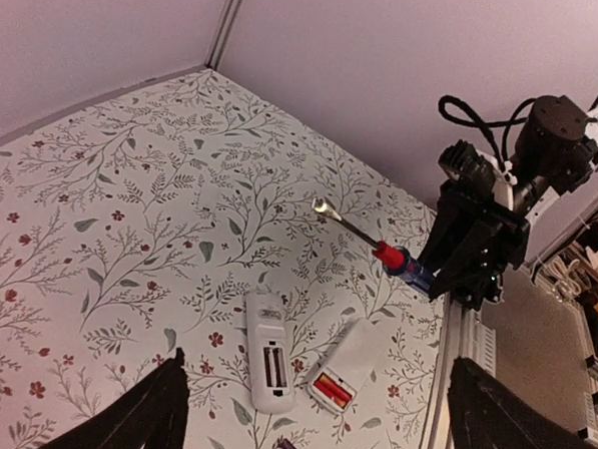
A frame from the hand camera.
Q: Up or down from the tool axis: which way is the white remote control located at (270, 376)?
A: Shift down.
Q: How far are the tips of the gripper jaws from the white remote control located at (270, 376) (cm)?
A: That's about 25.8 cm.
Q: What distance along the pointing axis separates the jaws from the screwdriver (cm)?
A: Approx. 13.4 cm.
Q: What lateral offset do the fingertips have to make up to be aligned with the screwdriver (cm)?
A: From here, 5.5 cm right.
